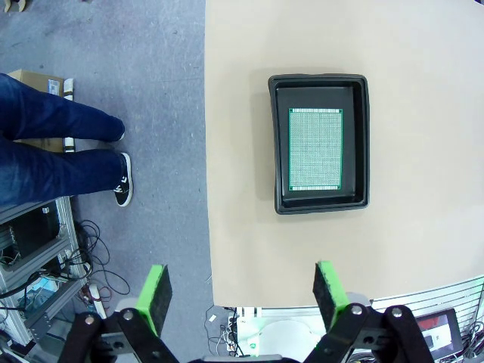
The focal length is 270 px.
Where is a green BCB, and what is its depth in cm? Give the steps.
Position in the image: (315, 148)
Edge pixels: (315, 190), (316, 108)
Size in the image = sqrt((316 - 315)^2 + (190 - 108)^2) = 82 px
Real size ≈ 12.0 cm
Depth = focal length * real size / size in the image = 270 * 12.0 / 82 = 39.5 cm
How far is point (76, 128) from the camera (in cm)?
87.4
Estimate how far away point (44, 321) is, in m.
0.913
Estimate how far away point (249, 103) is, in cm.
37.6
